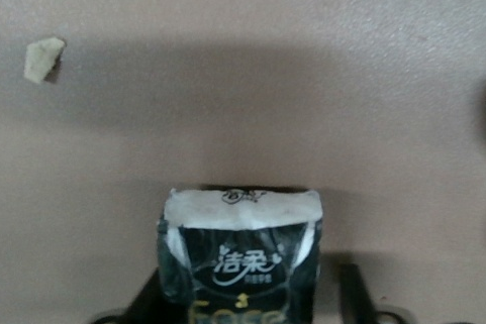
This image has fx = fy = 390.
Q: How much jaw opening does the tiny pale scrap at pixel x=41, y=58 require? [centimetres]
A: 1.1 centimetres, roughly.
Q: The tiny pale scrap at pixel x=41, y=58, length end to end? [centimetres]
A: 1.8 centimetres.
Q: Could you tell me how far apart the black foil packet at pixel x=239, y=274 and the tiny pale scrap at pixel x=41, y=58 really are? [centimetres]
A: About 10.5 centimetres apart.
Q: The black foil packet at pixel x=239, y=274 and the tiny pale scrap at pixel x=41, y=58: which one is nearer to the camera?
A: The black foil packet is nearer the lens.
